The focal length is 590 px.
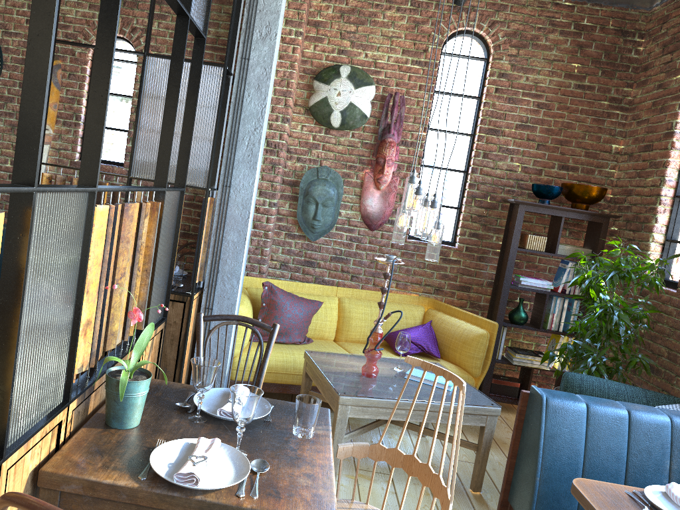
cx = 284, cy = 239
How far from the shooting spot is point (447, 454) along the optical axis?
3.68m

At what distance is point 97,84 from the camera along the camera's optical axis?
5.03 ft

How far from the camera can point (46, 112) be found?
3.22m

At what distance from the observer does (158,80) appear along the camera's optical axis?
315 centimetres

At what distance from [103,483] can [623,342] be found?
3566mm

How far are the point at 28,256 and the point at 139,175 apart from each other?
202cm

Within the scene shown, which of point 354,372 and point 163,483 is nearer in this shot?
point 163,483

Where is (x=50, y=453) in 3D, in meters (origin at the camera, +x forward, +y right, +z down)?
(1.56, -0.62, 0.57)

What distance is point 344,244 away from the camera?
16.2ft

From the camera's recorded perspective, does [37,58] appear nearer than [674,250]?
Yes

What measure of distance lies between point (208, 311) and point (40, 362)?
2.07 meters

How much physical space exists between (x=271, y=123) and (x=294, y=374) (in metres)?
1.90

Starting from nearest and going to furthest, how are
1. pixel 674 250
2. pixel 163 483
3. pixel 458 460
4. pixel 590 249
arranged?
1. pixel 163 483
2. pixel 458 460
3. pixel 674 250
4. pixel 590 249

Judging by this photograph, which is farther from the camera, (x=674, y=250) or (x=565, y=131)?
(x=565, y=131)

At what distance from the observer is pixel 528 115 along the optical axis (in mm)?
4774

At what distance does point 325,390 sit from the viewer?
10.6 ft

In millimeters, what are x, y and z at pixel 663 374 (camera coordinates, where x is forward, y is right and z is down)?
(3758, 2433, 862)

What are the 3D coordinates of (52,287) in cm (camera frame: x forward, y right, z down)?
(143, -56, 12)

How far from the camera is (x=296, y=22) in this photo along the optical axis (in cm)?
445

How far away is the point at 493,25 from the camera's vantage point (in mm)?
4713

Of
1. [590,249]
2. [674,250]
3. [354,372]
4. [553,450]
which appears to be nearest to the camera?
[553,450]

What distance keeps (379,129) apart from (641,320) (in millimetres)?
2312

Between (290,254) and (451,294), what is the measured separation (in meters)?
1.39
